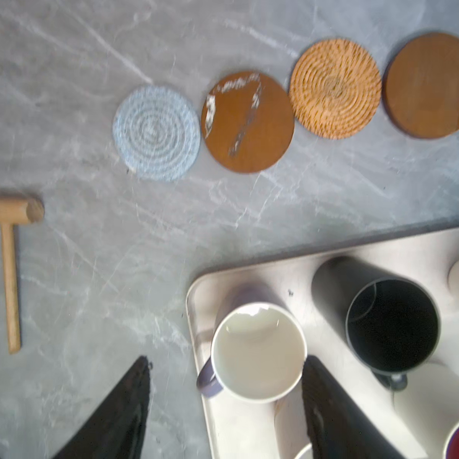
Question: I'm curious, is the glossy brown coaster at (248, 121) narrower than 10 inches?
Answer: yes

Question: The glossy brown coaster at (248, 121) is fixed in place; which horizontal direction should the small wooden mallet at (8, 212) be shifted to reach it?
Answer: right

Question: Which vertical direction in the frame gets the glossy brown coaster at (248, 121) over to the small wooden mallet at (8, 212)?
Answer: down

